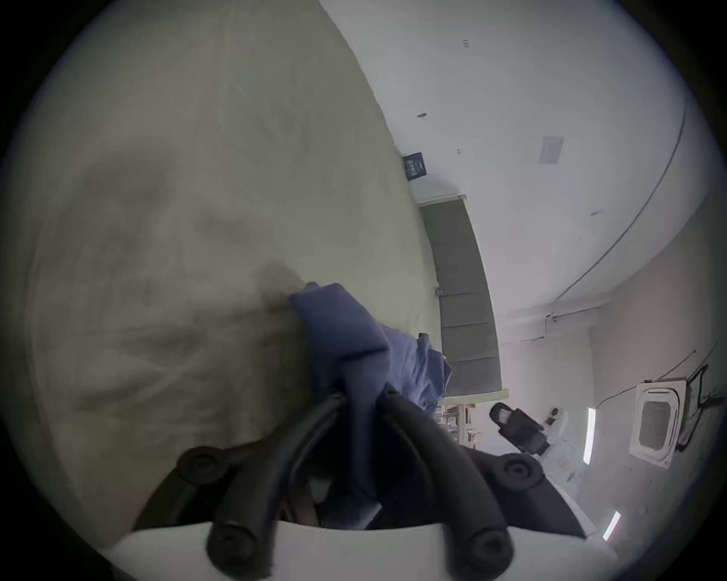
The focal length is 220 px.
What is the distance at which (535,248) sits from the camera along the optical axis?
181.1cm

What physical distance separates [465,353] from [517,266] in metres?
1.986

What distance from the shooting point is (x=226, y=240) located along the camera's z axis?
0.260 feet

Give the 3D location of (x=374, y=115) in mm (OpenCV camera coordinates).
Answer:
(32, -536, 510)

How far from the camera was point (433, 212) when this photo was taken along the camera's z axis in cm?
123.3

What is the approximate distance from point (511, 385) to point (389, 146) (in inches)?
226.04

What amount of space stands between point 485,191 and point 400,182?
96.6 cm

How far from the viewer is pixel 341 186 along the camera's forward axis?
19.8 cm

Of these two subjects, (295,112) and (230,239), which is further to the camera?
(295,112)

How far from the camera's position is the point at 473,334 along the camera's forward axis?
3.025 feet

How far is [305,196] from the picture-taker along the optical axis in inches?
5.40

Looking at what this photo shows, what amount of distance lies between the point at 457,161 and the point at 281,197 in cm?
130.0

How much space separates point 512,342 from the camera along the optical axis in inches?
177.12

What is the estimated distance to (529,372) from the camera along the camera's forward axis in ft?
13.467

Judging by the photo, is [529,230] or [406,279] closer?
[406,279]

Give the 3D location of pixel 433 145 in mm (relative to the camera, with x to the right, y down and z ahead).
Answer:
(373, -789, 950)

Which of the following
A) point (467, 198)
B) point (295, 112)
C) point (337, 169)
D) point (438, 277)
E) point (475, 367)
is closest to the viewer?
point (295, 112)

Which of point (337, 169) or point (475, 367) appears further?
point (475, 367)

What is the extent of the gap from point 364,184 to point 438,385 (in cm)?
36.8

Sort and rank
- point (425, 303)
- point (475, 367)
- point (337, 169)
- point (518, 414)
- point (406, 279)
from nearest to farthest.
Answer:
point (337, 169) < point (518, 414) < point (406, 279) < point (425, 303) < point (475, 367)

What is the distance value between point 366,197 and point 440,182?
1.185 metres

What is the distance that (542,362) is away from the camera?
4.049 metres

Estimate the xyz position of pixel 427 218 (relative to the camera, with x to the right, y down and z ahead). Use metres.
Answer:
(0.387, -0.449, 1.229)
